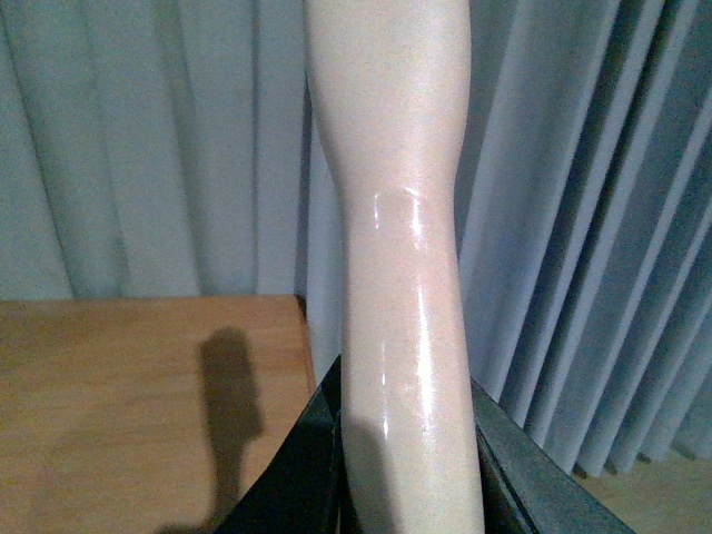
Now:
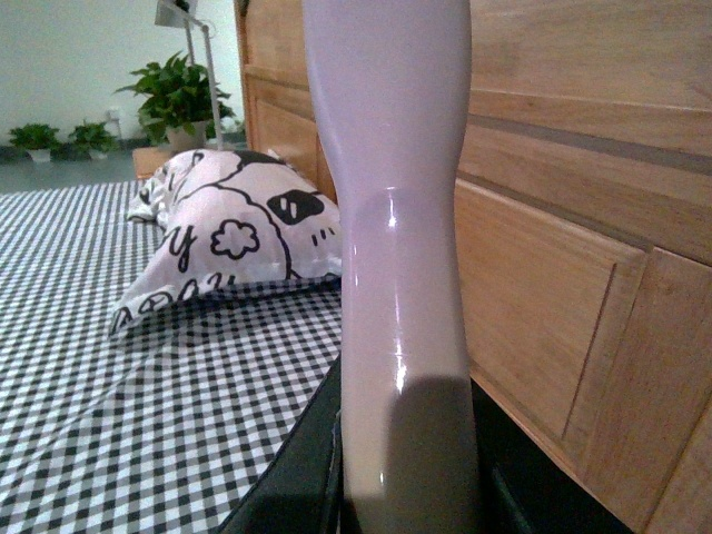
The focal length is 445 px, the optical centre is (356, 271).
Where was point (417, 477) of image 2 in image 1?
moved
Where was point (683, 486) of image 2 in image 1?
out of view
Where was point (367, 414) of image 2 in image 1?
moved
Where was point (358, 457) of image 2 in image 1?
moved
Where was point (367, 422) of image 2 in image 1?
moved
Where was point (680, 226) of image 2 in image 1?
out of view
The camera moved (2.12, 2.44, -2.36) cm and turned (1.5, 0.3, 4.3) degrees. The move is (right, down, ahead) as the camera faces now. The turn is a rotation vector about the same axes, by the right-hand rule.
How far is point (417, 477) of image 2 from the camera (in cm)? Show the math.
In image 1: it moved, so can't triangulate
Estimated depth ≈ 6.6 cm
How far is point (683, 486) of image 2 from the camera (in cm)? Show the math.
In image 1: out of view, so can't triangulate
Estimated depth ≈ 31.4 cm
